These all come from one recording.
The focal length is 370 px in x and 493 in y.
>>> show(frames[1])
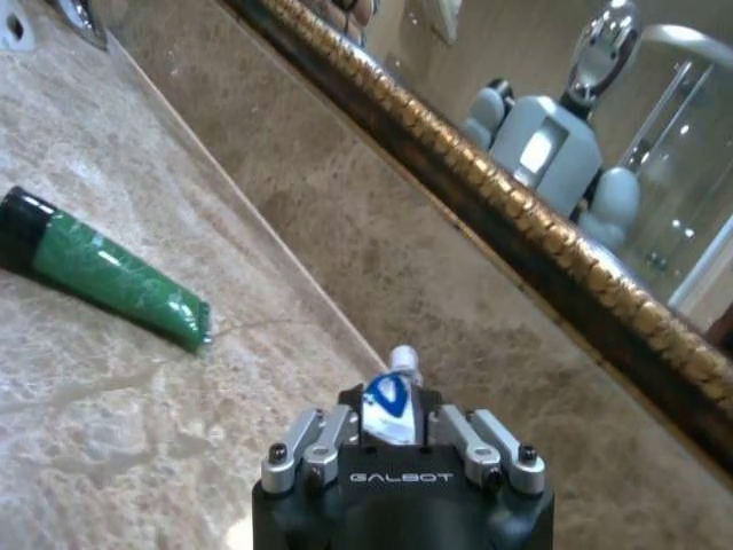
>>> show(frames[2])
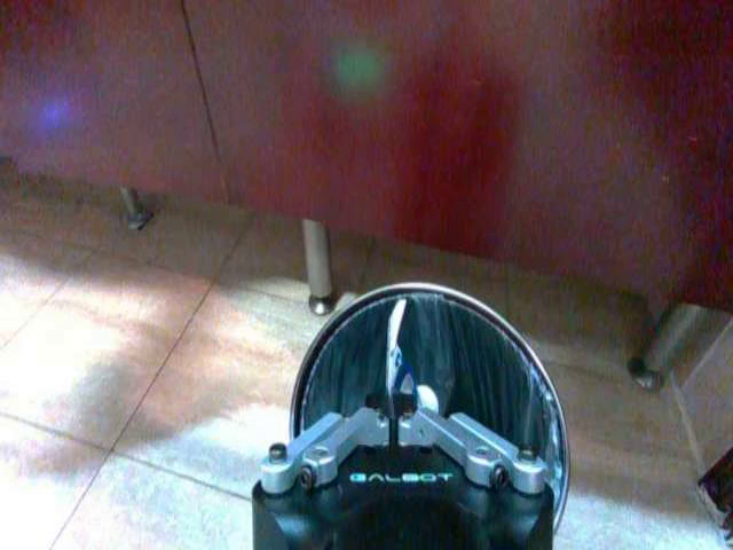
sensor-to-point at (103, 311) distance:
832 mm
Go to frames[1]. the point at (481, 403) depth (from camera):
327 mm
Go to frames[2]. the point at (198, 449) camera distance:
677 mm
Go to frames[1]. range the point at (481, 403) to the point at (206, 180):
334 mm
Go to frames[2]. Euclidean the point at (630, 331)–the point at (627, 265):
321 mm
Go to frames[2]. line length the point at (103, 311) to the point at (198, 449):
371 mm
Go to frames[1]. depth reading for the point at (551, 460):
302 mm
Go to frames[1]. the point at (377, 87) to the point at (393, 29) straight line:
1938 mm
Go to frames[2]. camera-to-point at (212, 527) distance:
607 mm
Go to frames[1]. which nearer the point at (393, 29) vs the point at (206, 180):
The point at (206, 180)
